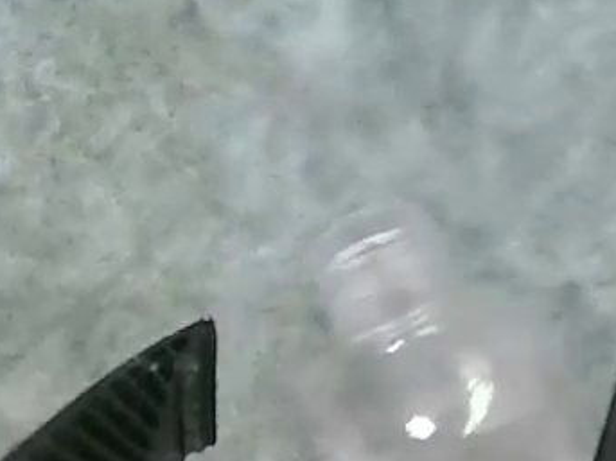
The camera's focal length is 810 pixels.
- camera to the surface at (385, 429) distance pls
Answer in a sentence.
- I'd say 16.2 cm.
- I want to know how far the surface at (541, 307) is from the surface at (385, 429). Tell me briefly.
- About 4.2 cm.
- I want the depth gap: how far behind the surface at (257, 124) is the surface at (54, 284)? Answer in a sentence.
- I'd say 2.5 cm.
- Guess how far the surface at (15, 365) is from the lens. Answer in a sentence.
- That's 17.5 cm.
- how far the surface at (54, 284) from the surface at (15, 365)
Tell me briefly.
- Roughly 2.5 cm in a straight line.
